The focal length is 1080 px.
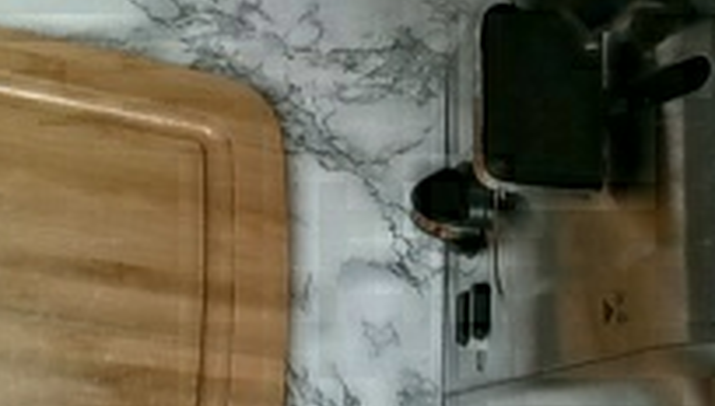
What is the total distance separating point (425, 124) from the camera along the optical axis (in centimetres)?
37.9

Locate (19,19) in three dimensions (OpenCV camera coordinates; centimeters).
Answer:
(-10.8, -5.9, 35.8)

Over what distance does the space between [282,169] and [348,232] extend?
35mm

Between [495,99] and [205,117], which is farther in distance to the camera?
[205,117]

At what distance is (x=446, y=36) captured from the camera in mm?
388

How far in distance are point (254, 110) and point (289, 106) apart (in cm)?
2.5

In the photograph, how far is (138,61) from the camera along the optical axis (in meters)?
0.344

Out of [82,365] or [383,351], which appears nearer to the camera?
[82,365]

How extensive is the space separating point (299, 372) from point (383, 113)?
0.094 m

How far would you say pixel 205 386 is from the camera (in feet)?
1.070

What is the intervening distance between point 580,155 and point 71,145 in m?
0.173

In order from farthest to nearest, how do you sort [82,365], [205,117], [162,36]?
[162,36]
[205,117]
[82,365]

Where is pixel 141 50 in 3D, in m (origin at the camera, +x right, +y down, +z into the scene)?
(-0.071, -0.050, 0.364)

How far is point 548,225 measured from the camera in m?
0.259

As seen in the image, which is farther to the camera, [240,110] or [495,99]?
[240,110]

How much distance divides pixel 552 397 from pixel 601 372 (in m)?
0.028

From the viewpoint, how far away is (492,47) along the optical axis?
220 mm

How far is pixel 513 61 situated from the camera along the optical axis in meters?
0.221

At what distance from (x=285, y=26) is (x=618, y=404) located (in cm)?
20.1

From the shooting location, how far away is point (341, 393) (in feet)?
1.150

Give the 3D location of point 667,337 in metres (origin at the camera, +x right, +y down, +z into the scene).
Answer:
(0.060, 0.026, 0.205)

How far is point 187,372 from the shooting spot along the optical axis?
324 millimetres

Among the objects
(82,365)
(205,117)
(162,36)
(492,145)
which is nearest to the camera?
(492,145)
